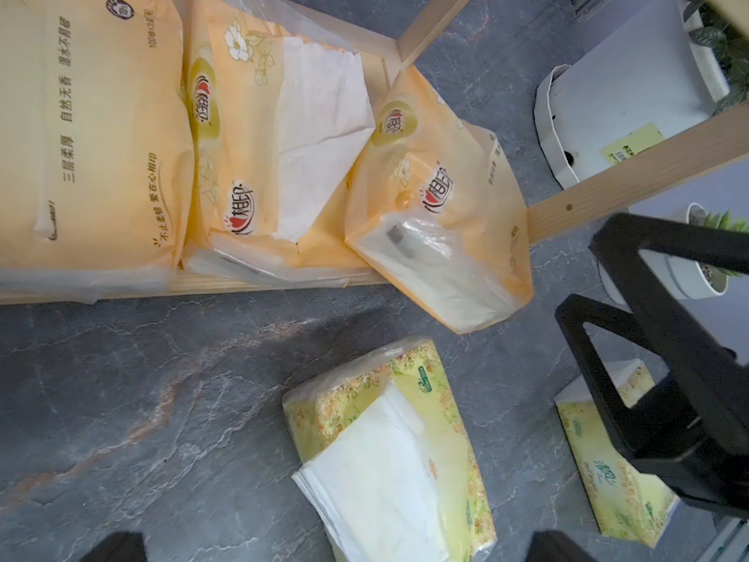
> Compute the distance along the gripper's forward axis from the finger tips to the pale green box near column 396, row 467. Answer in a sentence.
Depth-wise, along the approach, the pale green box near column 396, row 467 lies in front of the fingers by 9.2 centimetres.
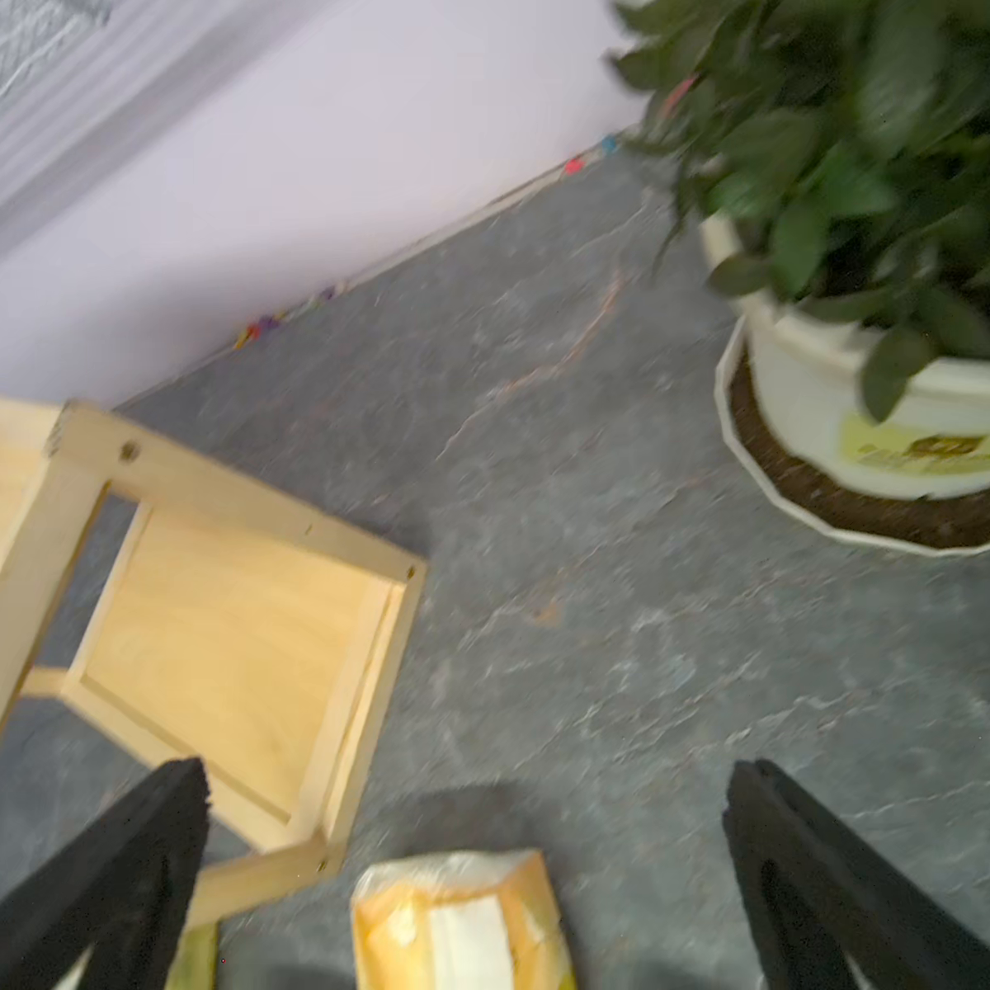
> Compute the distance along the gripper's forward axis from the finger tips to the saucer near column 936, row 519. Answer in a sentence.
Depth-wise, along the approach, the saucer near column 936, row 519 lies in front of the fingers by 15.7 centimetres.
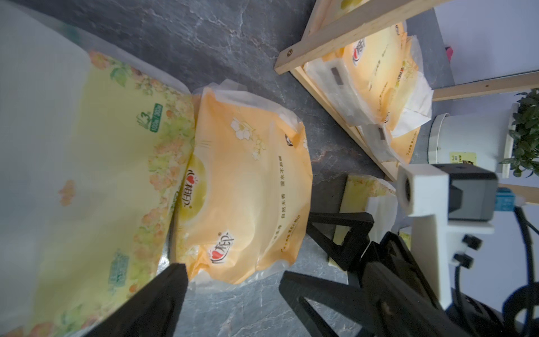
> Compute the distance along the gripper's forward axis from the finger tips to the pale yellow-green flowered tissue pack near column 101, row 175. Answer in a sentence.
Depth-wise, along the approach, the pale yellow-green flowered tissue pack near column 101, row 175 lies in front of the fingers by 1.9 centimetres.
